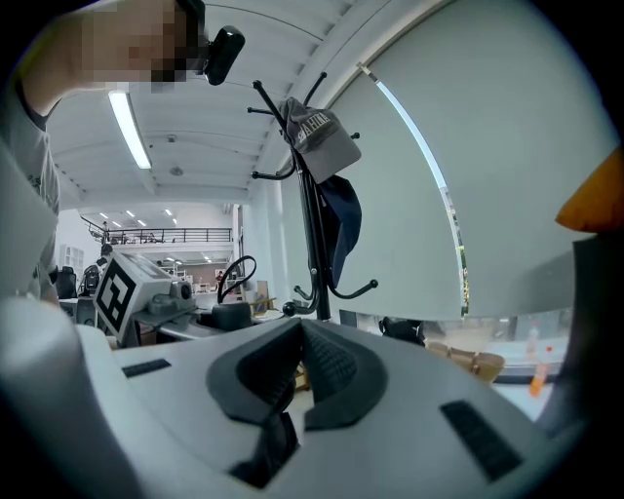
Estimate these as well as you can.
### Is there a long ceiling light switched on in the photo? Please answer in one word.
Yes

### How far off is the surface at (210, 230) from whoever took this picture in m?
The camera is 3.19 metres from the surface at (210, 230).

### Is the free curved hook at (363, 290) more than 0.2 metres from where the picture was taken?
Yes

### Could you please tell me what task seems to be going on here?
The gripper seems to be used for handling headwear at a stand, either hanging it up or taking it down.

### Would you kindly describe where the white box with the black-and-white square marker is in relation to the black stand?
The box with the marker is to the left of the black stand.

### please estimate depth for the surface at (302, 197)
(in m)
That's 0.34 metres.

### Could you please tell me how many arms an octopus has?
An octopus has eight arms.

